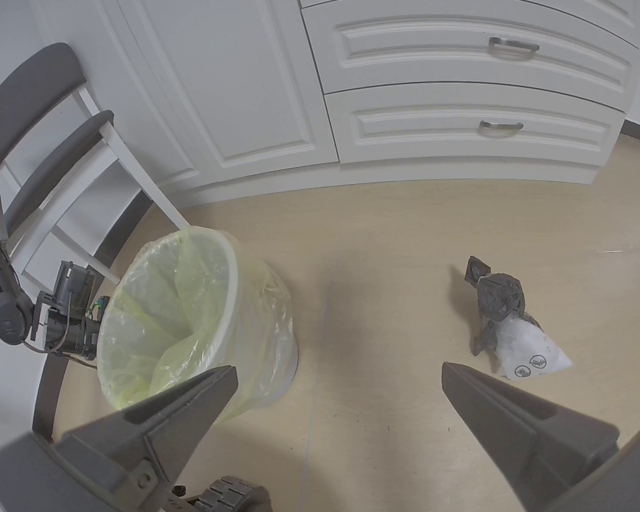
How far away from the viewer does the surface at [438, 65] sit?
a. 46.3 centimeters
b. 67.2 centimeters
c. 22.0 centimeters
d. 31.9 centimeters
d.
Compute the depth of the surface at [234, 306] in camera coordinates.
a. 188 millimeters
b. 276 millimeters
a.
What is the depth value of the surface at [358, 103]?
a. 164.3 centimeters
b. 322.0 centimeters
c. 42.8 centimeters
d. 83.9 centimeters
c.
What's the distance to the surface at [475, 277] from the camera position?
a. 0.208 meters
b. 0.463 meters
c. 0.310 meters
c.
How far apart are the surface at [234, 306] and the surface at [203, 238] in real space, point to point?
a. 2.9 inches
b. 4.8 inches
b.
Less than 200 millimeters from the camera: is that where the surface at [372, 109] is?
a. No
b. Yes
a.
